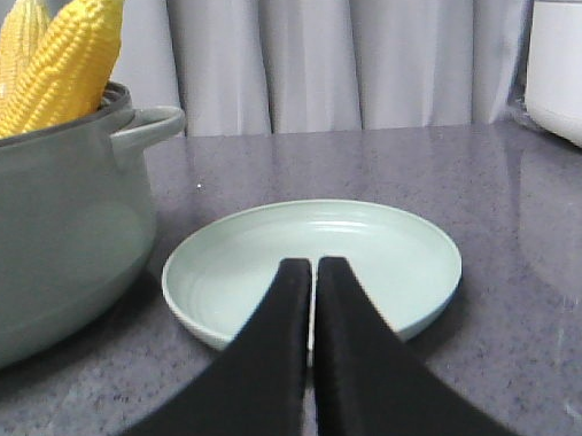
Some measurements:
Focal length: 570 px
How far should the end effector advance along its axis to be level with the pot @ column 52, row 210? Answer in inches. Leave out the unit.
7.1
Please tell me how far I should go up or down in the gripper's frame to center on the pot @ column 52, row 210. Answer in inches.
down by 2.7
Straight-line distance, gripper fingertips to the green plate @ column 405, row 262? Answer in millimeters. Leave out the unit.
296
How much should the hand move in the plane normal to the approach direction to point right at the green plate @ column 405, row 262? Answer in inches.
right by 2.6, down by 5.7
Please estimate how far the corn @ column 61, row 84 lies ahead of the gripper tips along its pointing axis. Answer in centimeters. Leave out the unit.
22.7
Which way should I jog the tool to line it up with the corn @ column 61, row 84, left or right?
left
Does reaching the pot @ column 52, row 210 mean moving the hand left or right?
left
